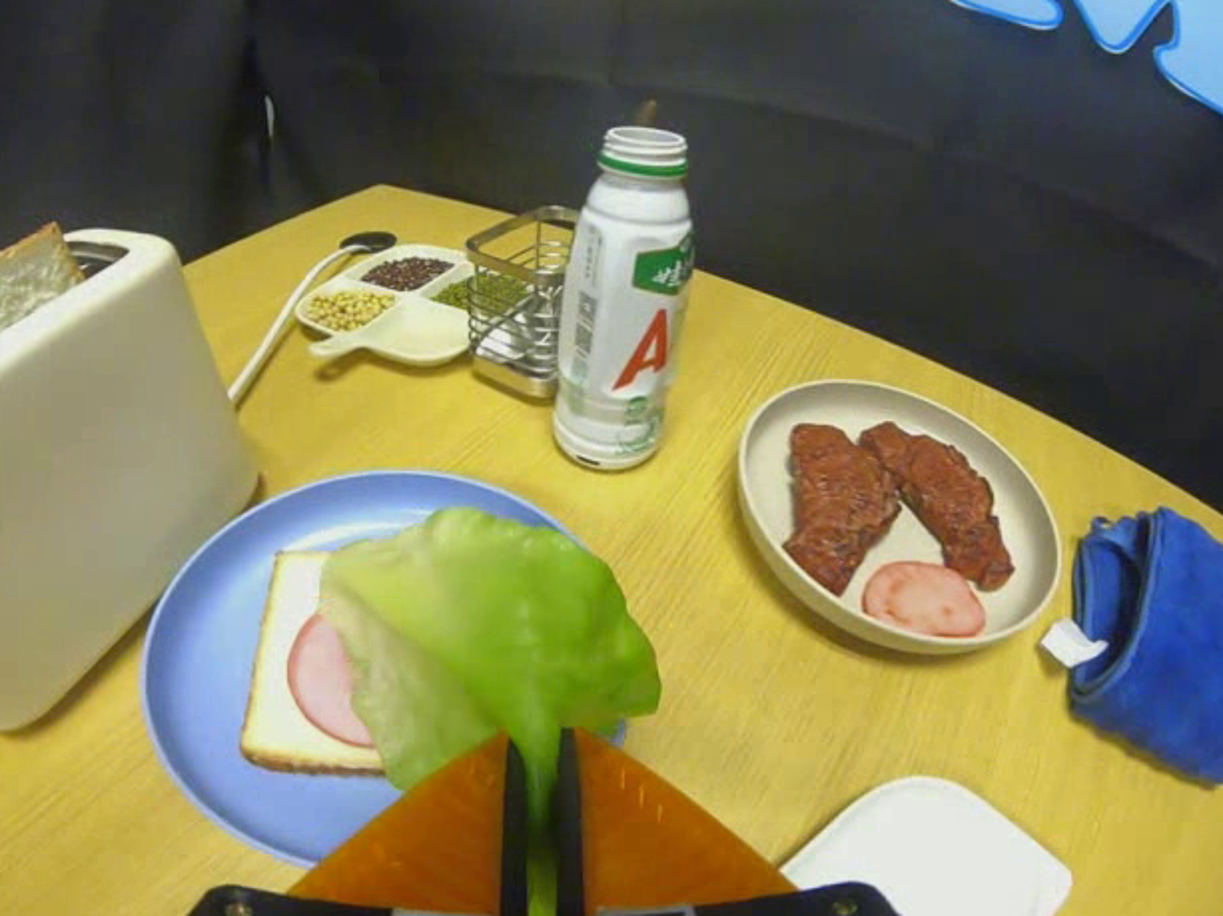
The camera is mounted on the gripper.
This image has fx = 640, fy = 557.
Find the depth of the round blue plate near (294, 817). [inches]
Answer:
It's 8.5 in away.
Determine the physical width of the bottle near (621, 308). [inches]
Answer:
Something like 2.5 in.
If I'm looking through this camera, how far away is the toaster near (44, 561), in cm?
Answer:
Close to 22.3 cm.
